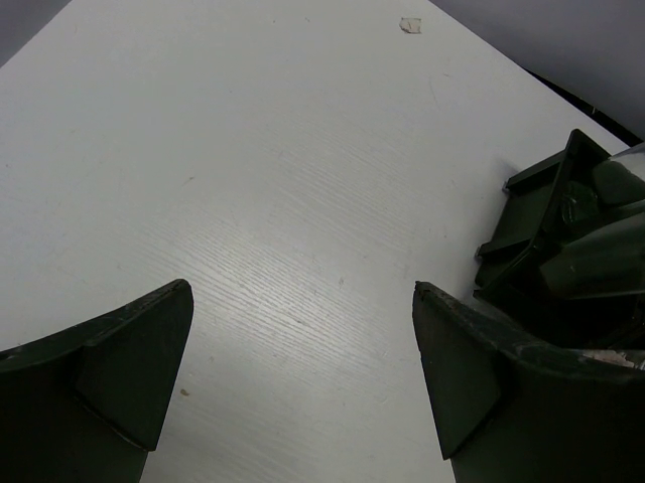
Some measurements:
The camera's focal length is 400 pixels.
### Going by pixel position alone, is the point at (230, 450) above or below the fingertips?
below

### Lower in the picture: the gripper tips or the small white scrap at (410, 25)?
the gripper tips

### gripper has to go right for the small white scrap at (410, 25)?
yes

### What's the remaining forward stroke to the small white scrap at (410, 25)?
approx. 15.4 in

